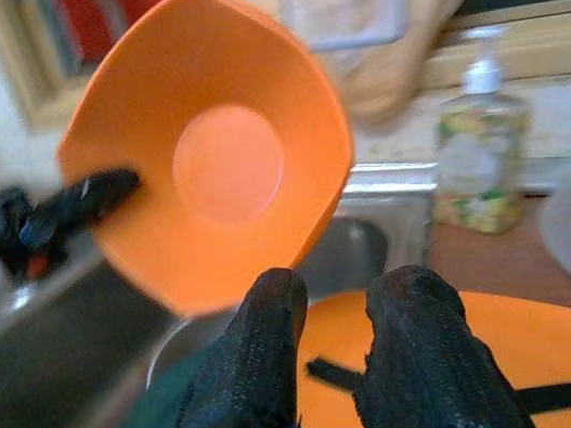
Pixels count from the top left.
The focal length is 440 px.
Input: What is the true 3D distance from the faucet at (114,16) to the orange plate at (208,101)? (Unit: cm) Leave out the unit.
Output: 37.8
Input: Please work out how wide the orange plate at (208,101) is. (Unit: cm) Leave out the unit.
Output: 19.4
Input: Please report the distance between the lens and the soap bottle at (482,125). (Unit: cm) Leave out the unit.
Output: 39.3
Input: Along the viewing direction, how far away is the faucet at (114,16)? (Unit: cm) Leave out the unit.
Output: 59.1
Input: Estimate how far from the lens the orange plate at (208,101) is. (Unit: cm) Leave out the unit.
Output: 32.9
